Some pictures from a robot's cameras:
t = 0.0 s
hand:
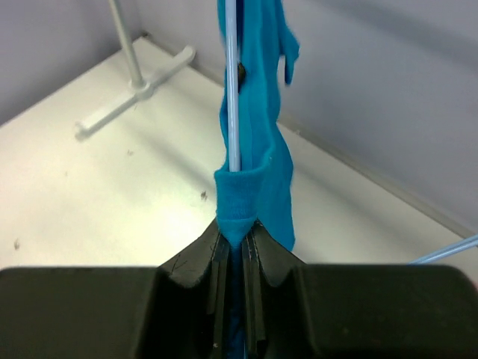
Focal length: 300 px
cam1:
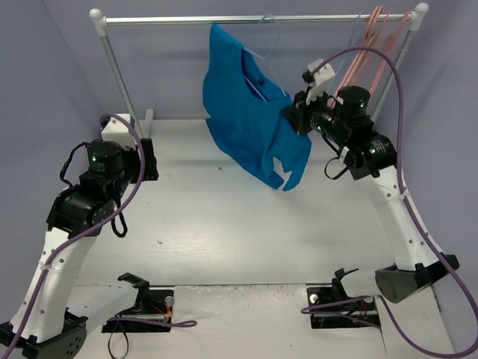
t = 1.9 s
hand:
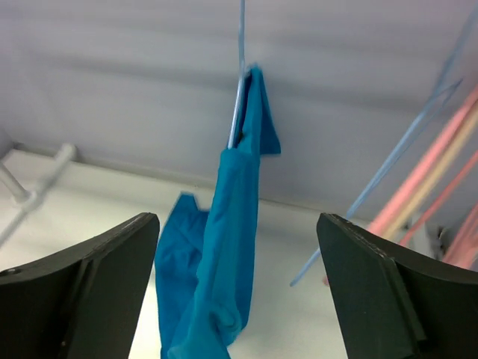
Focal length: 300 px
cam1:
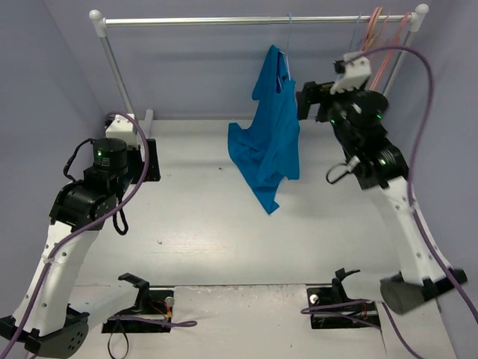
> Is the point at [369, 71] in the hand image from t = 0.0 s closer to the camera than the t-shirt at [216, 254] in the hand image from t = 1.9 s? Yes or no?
No
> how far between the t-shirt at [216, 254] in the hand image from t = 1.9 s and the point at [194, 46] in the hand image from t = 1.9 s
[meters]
0.366 m
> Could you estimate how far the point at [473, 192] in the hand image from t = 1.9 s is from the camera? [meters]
0.591 m
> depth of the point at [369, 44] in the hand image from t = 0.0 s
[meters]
0.474 m
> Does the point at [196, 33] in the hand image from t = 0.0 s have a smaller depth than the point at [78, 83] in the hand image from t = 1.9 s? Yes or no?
No
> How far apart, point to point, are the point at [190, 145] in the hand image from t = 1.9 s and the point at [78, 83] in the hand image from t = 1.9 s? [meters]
0.270 m
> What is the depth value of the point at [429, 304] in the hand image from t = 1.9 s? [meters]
0.062 m
